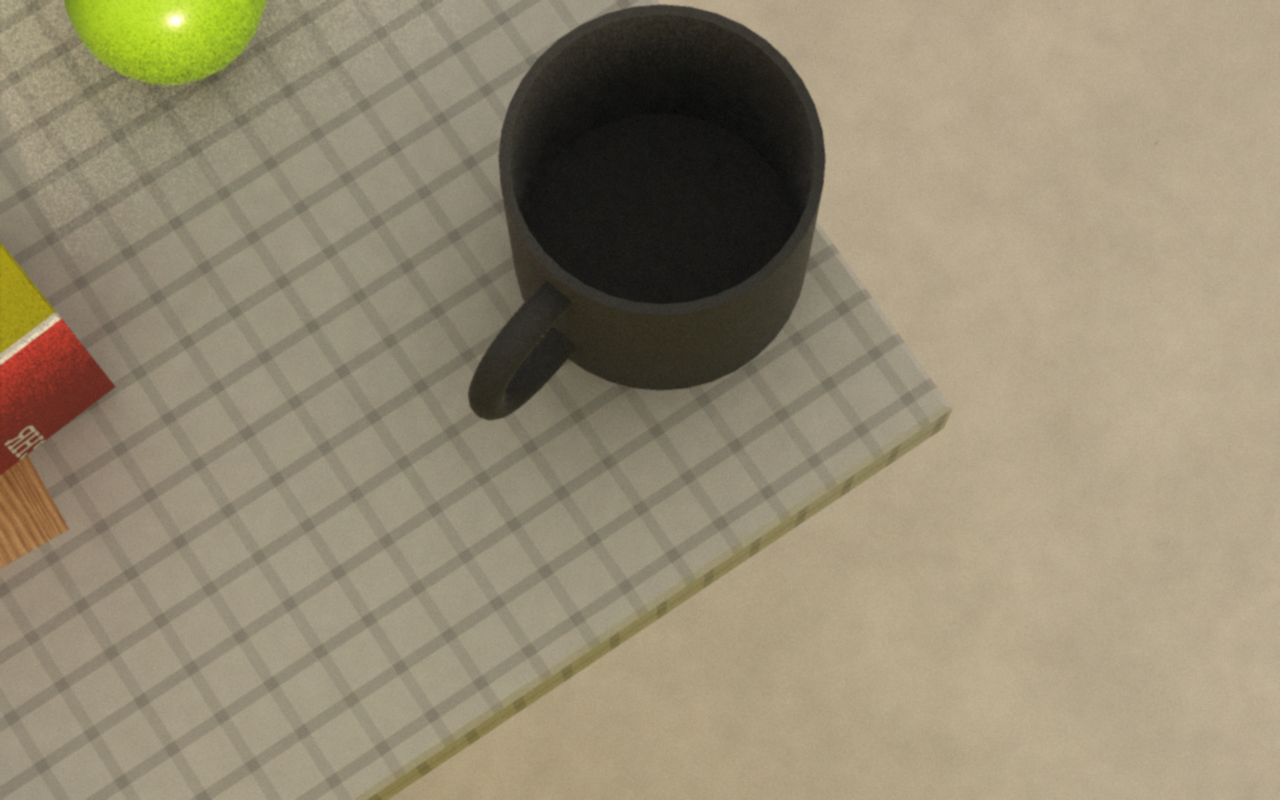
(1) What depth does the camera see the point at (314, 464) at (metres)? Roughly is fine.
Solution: 0.79 m
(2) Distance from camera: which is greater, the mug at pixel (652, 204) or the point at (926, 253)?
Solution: The point at (926, 253)
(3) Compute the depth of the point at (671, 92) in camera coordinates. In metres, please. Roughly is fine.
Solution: 0.80 m
